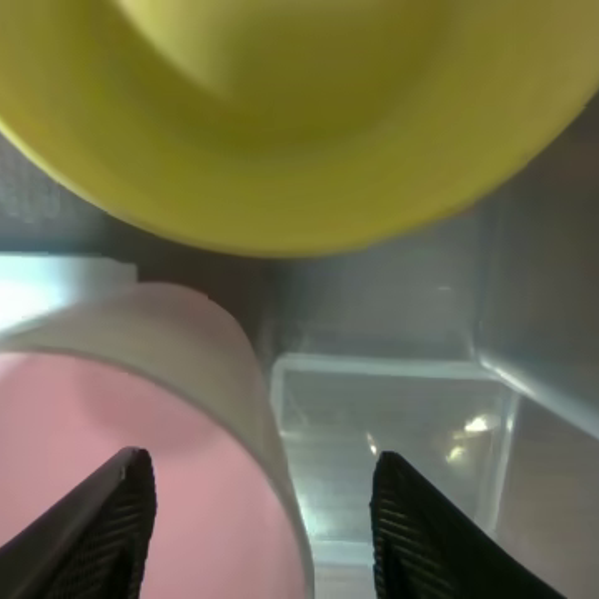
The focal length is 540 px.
Question: From the camera's view, to reach the yellow bowl located at (278, 115), which way must the pink cup located at (29, 466) travel horizontally?
Answer: right

Question: Does pushing the gripper 45 millimetres ahead make its fingertips overshoot the yellow bowl located at (278, 115)? Reply YES or NO.
Answer: NO.

Question: The yellow bowl located at (278, 115) stays where it is. Does the pink cup located at (29, 466) need to move up or down in the image to get there?
Answer: up

